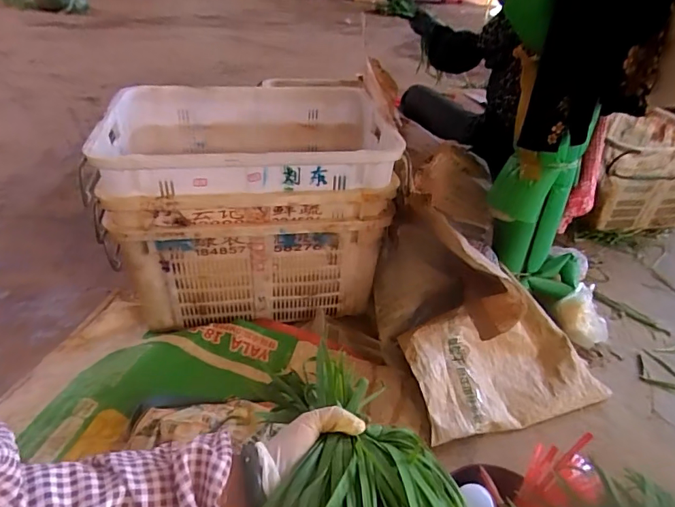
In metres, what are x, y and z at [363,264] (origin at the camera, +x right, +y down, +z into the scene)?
(0.069, 0.029, 1.239)

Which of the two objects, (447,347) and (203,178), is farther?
(447,347)

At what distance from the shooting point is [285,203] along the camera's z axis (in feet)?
3.488

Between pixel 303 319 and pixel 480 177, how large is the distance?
0.672m

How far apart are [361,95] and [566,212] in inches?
26.97

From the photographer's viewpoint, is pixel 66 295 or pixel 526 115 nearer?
pixel 526 115

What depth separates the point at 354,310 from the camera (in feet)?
4.419

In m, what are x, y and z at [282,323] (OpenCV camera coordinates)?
(-0.150, 0.191, 1.294)

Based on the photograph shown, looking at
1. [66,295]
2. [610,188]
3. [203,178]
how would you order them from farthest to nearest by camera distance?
[610,188], [66,295], [203,178]

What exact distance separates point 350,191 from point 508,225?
48.1 centimetres

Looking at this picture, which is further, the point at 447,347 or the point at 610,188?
the point at 610,188

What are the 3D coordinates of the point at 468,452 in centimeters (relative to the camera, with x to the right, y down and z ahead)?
(29.1, 44.2, 105.0)

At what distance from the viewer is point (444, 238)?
109.4 centimetres

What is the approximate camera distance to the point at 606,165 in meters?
1.752

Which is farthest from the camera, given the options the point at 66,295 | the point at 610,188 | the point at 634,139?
the point at 634,139

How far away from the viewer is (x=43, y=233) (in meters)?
1.677

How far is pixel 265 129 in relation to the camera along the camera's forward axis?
138.3 cm

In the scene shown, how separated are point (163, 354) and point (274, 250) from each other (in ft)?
1.226

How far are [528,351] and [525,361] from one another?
1.32 inches

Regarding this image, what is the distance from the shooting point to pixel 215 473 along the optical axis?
14.51 inches

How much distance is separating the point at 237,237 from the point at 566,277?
0.946 metres

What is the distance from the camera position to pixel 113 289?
138.8 cm

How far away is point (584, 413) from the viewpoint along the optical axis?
44.56 inches
